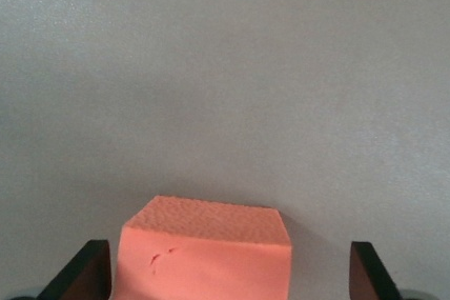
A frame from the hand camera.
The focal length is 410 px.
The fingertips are 3 centimetres off the table.
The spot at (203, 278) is 6 centimetres above the table.
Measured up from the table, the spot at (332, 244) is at 0 centimetres.
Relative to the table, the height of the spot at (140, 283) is 6 centimetres.
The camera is 19 centimetres above the table.
